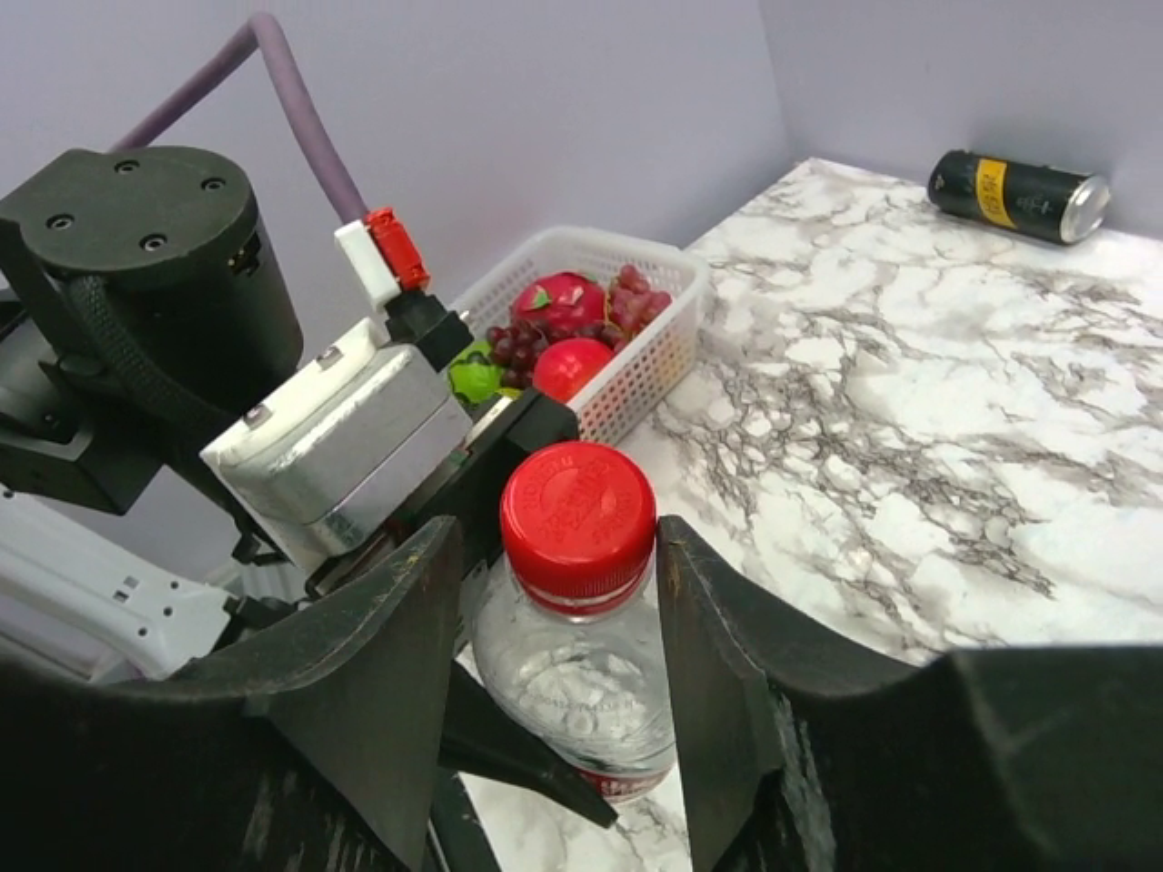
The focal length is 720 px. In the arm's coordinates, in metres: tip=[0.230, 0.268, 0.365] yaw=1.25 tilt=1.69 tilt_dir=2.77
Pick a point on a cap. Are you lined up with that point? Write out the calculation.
Cap: at (578, 518)
Where the gripper would land if lowered straight down: (557, 534)
Gap right in the image ≈ 0.008 m
Gap up in the image ≈ -0.005 m (measured in the arm's xy plane; from this camera angle, the point appears above the landing spot)
Image right, in the arm's axes = (cos(yaw), sin(yaw)) = (cos(1.25), sin(1.25)) = (0.315, 0.949)
Image up, in the arm's axes = (-sin(yaw), cos(yaw)) = (-0.949, 0.315)
Move = gap right × image right + gap up × image up = 0.008 × (0.315, 0.949) + (-0.005) × (-0.949, 0.315) = (0.007, 0.006) m
Target = tip + move = (0.230, 0.268) + (0.007, 0.006) = (0.237, 0.274) m
Length of the move = √(0.007² + 0.006²) = 0.009 m
Lined up (within 0.02 m)? 0.009 < 0.02, so yes
